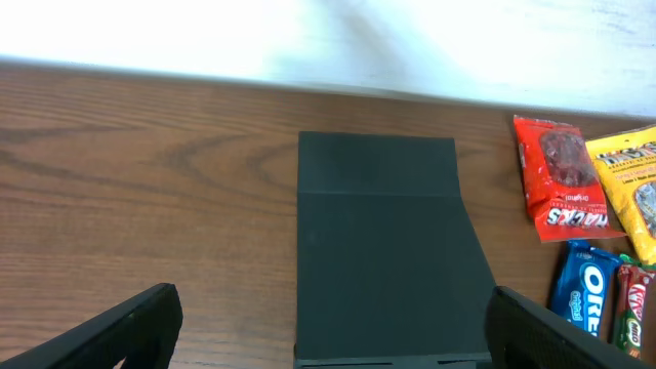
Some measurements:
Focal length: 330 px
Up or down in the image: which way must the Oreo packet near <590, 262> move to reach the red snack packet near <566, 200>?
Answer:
up
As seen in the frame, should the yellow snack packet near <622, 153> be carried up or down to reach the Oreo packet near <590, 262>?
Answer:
down
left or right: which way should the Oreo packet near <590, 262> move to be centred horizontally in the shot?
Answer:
left
